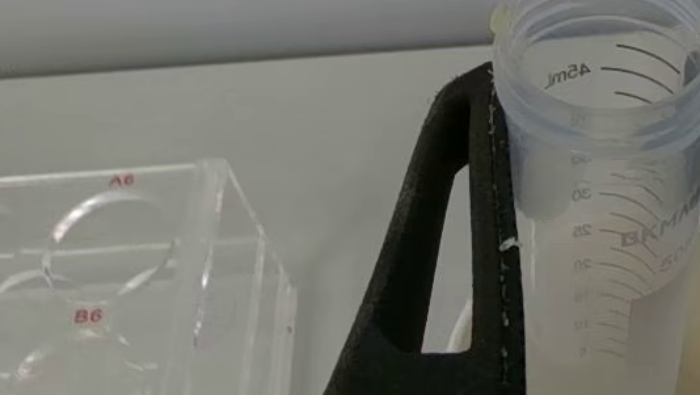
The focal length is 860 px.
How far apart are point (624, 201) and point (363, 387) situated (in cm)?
4.8

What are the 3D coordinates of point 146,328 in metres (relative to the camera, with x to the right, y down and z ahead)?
(-0.044, 0.029, 0.208)

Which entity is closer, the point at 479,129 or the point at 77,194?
the point at 479,129

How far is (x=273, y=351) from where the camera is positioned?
26.5 cm

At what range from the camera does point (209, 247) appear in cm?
21.6

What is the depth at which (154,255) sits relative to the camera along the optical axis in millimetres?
218

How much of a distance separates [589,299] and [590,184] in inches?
0.98

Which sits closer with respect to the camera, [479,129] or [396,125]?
[479,129]

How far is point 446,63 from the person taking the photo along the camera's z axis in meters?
0.324

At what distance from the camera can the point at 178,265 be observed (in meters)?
0.215

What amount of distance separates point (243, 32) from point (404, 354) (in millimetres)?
278

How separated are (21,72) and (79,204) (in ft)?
0.533

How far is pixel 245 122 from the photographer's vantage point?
324 mm

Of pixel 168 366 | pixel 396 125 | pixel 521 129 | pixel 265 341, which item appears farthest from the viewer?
pixel 396 125

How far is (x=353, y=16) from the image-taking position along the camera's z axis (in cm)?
33.9

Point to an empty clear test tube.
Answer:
[608, 235]

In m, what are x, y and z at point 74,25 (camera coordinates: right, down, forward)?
(-0.102, -0.066, 0.350)

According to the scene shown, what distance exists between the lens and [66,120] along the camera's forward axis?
336 millimetres
